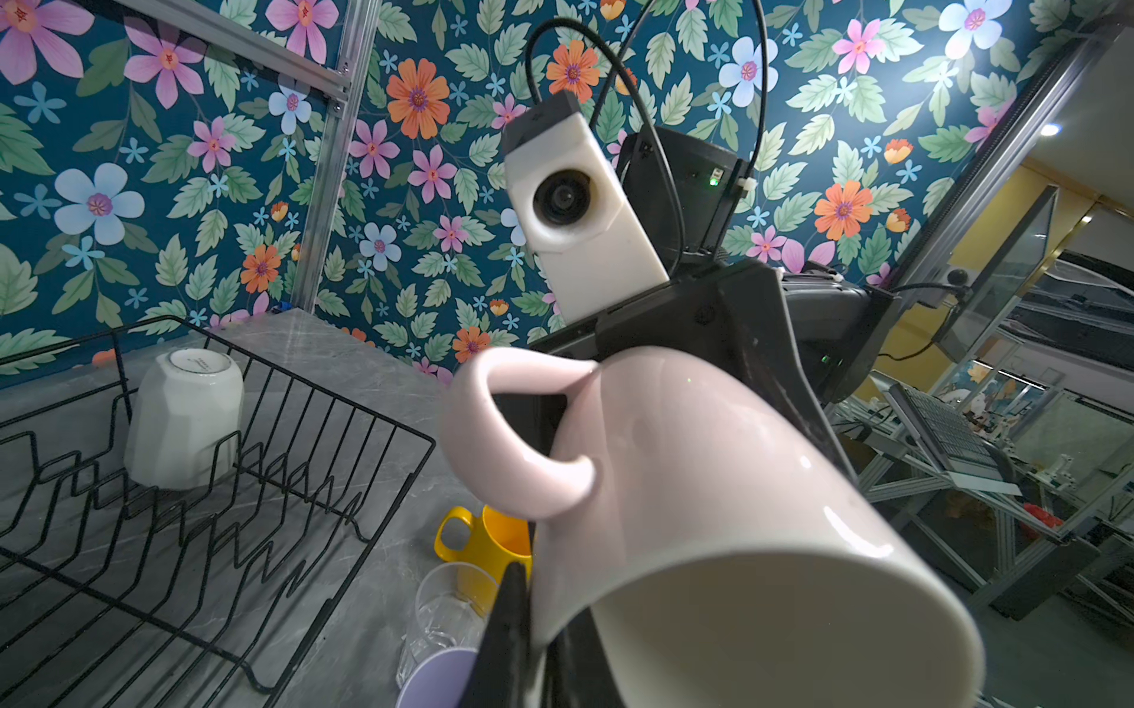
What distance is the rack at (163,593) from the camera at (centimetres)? 33.3 centimetres
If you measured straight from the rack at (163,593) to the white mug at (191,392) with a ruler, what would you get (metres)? 0.160 metres
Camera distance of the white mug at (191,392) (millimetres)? 355 millimetres
